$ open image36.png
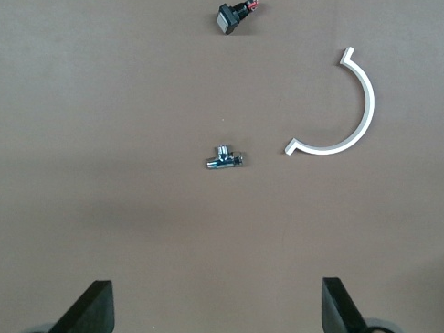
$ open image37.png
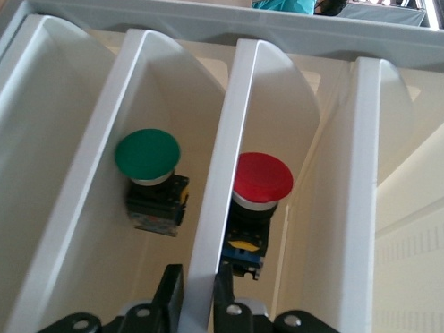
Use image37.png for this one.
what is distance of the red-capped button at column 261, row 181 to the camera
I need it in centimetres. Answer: approx. 19.4 cm
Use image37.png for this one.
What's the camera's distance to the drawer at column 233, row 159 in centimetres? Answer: approx. 16.6 cm
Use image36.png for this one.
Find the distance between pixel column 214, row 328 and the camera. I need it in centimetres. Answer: approx. 66.5 cm
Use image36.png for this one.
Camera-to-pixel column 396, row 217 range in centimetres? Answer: approx. 59.4 cm
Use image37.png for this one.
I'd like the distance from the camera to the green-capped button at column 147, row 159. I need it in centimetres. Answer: approx. 20.4 cm
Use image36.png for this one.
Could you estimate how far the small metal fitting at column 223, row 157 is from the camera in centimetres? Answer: approx. 58.4 cm
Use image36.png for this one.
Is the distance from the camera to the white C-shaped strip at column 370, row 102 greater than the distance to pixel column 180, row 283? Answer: no
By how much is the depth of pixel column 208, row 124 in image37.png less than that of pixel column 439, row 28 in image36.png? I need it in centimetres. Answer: 27.3 cm
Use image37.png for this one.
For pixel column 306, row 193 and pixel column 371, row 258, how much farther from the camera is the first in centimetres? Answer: approx. 10.3 cm
